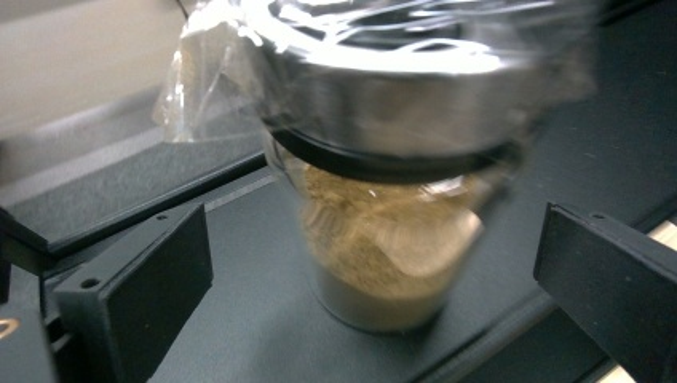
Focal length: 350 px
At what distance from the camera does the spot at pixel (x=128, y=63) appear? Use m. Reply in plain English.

Maybe 1.65 m.

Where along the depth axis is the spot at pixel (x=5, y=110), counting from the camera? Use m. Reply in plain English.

The depth is 1.51 m.

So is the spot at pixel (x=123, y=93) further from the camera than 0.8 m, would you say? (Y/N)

Y

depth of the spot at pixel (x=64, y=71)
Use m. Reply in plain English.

The depth is 1.53 m.

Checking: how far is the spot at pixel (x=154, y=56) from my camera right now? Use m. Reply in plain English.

Approximately 1.69 m.

